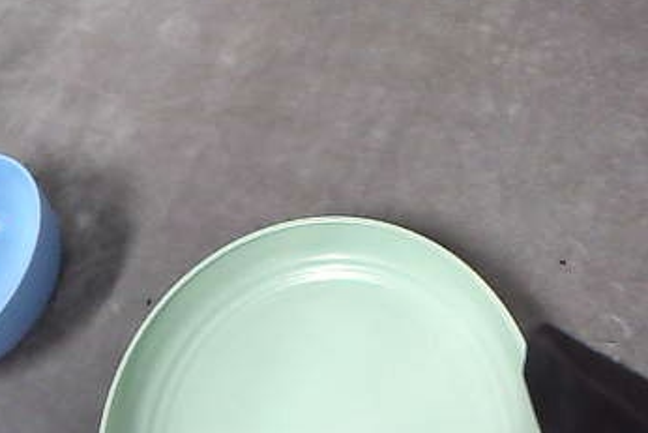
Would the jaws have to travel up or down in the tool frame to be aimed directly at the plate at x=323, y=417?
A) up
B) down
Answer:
B)
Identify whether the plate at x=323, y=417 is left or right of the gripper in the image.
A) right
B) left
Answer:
A)
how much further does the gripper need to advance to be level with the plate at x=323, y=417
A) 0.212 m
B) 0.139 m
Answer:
A)
